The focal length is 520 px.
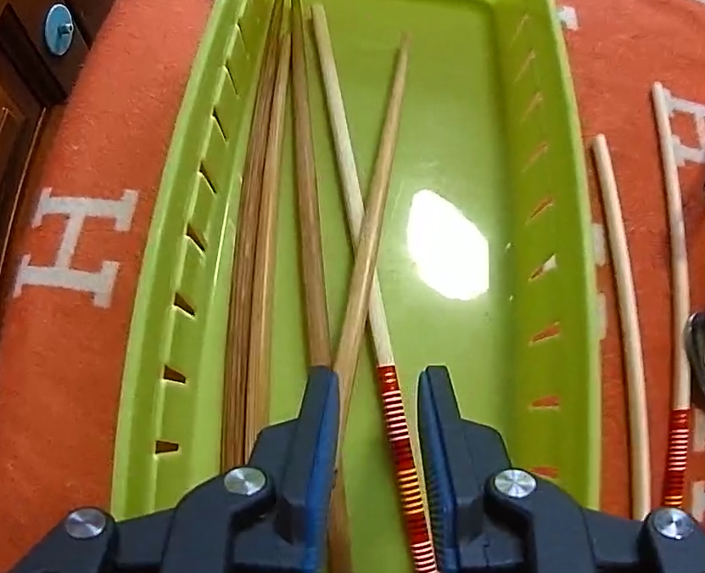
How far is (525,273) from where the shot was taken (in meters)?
0.17

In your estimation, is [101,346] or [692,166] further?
[692,166]

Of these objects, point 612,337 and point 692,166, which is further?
point 692,166

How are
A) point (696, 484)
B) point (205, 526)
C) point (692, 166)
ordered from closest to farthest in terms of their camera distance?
point (205, 526), point (696, 484), point (692, 166)

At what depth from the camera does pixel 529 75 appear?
0.17m

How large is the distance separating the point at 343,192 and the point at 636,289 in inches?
4.59

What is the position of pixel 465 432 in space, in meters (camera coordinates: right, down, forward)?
(0.021, 0.028, 0.096)

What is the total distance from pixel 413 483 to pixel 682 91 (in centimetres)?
22.1

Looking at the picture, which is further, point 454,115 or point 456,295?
point 454,115

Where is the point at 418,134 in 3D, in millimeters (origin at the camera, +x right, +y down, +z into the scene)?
(25, -57, 190)

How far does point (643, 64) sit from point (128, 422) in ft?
0.85

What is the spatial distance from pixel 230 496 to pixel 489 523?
42 millimetres

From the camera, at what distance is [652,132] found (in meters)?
0.20

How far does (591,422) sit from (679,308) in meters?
0.09

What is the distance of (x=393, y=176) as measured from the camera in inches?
7.24

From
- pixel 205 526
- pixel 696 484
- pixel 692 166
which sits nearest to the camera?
pixel 205 526

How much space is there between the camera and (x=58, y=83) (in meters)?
0.30

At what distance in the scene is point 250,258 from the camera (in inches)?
6.62

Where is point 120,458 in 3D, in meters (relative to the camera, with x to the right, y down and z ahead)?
(-0.055, 0.041, 0.110)

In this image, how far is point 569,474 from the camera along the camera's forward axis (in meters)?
0.12

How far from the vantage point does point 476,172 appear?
186 millimetres

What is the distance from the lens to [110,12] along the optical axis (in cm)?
20.7
